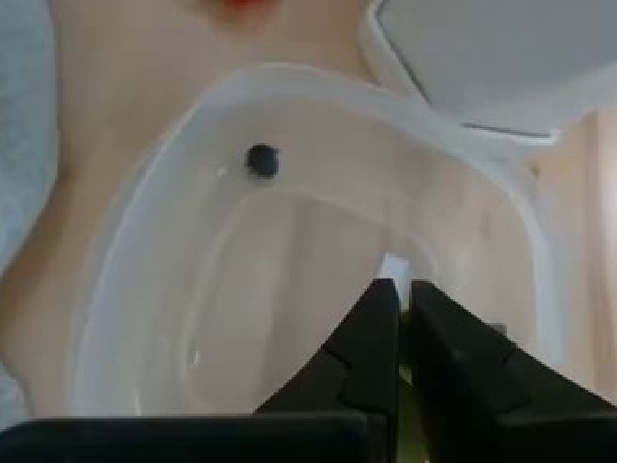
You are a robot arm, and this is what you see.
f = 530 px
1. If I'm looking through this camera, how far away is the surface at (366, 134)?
25.8cm.
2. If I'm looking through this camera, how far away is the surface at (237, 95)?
20.2cm.
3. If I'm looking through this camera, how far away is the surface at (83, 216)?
22.3cm.
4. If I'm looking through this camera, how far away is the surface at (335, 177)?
24.9cm.
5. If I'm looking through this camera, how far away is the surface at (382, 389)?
6.3cm.
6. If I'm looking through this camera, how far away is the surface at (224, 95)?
19.9cm.
